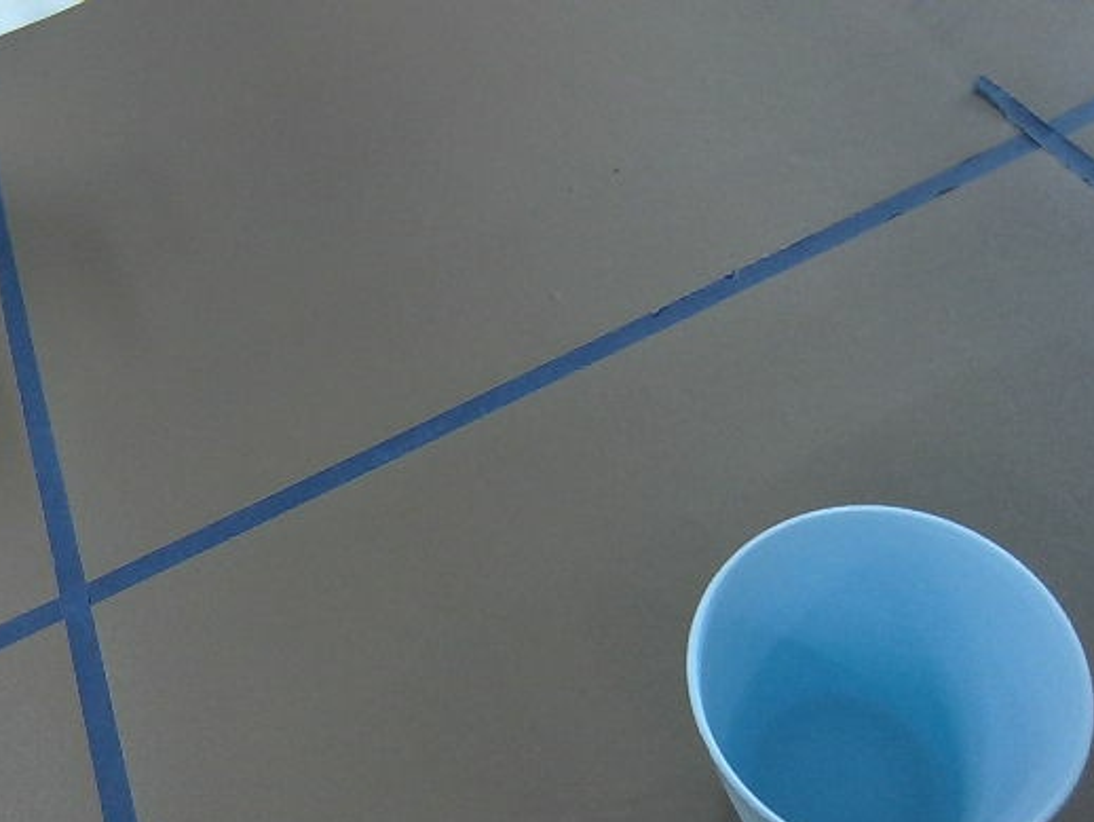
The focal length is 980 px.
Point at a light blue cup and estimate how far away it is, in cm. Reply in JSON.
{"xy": [894, 692], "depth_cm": 26.0}
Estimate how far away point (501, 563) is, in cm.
32.2
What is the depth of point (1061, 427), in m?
0.309
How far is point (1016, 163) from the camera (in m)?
0.369
